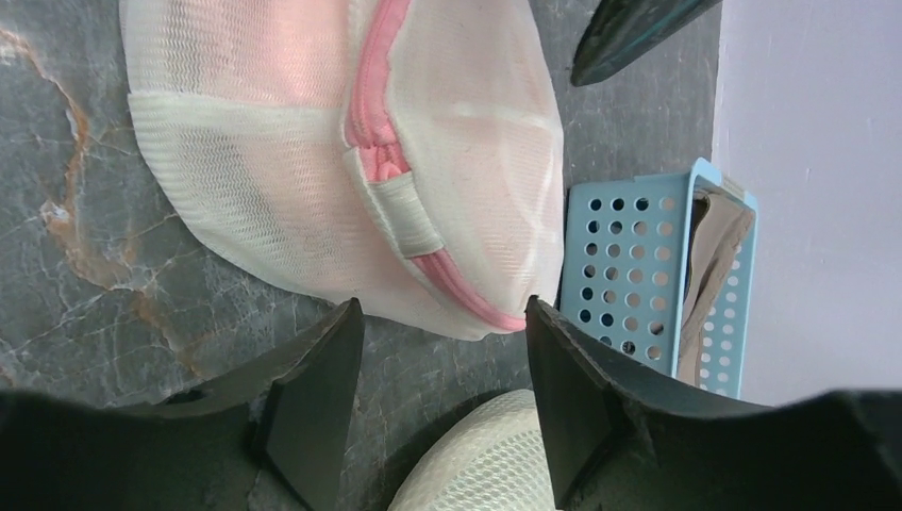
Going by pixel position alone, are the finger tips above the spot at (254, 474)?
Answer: Yes.
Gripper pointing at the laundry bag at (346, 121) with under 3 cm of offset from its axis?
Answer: No
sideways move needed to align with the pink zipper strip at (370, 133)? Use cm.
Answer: Something like 2.0 cm left.
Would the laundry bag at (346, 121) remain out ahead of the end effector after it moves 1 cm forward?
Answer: Yes
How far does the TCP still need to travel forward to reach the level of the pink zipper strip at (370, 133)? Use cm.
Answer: The pink zipper strip at (370, 133): 2.3 cm.
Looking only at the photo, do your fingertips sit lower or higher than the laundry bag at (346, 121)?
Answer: The fingertips are lower in the photo.
